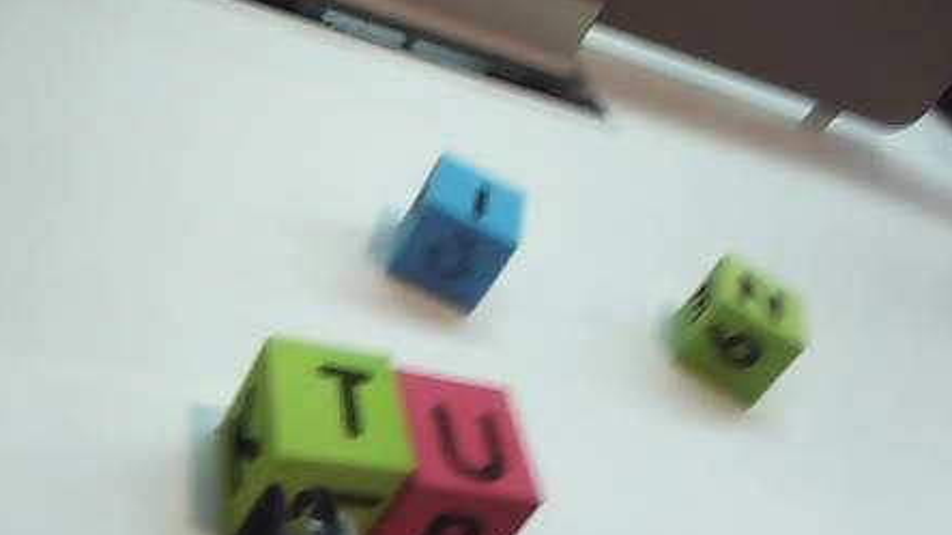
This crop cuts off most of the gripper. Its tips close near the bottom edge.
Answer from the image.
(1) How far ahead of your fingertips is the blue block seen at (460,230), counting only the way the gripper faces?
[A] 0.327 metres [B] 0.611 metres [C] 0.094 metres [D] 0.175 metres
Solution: [A] 0.327 metres
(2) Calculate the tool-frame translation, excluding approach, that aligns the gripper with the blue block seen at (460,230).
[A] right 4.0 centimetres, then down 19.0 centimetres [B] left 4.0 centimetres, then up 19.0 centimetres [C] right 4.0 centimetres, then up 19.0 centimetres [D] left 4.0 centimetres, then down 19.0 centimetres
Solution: [A] right 4.0 centimetres, then down 19.0 centimetres
